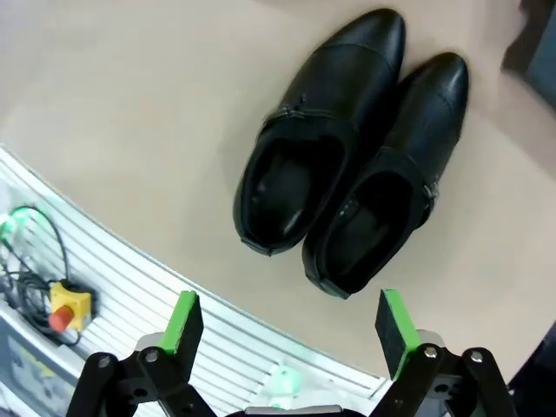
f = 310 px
1. Camera distance of pixel <77, 281> (inches)? A rough figure will do. Number only.
21
2. Camera distance of pixel <193, 204> (inches)? A rough figure will do. Number only.
13
3. Camera distance of pixel <348, 76> (inches)? A rough figure will do. Number only.
10
